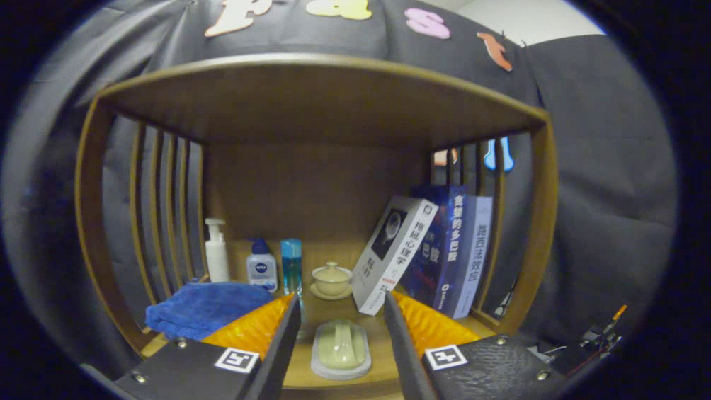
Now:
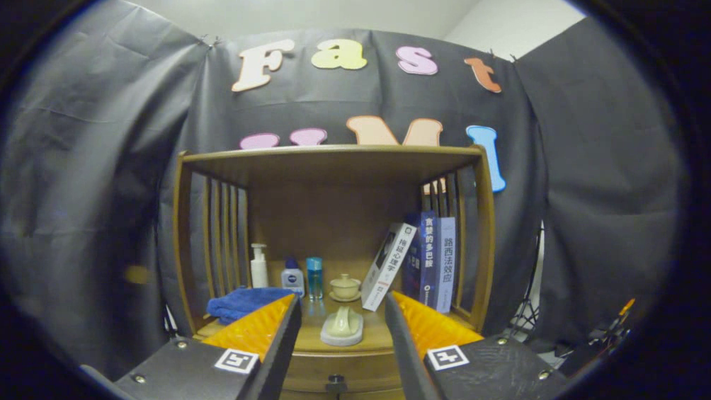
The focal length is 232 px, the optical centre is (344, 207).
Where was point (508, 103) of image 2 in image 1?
[518, 83]
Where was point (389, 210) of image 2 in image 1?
[390, 180]
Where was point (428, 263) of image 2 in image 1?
[452, 256]
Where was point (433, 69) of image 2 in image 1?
[444, 34]
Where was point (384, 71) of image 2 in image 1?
[391, 25]
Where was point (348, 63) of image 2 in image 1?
[350, 13]
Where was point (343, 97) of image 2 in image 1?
[339, 44]
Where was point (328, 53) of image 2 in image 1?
[327, 2]
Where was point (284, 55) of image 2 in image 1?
[274, 2]
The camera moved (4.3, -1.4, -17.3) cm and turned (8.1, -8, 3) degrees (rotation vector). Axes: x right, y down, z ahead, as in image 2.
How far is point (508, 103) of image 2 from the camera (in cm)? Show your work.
Match in image 1: (518, 83)
Lens distortion: too large to triangulate
Depth by eye: about 81.5 cm
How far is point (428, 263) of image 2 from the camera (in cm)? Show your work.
Match in image 1: (452, 256)
Lens distortion: too large to triangulate
Depth by eye: about 47.6 cm
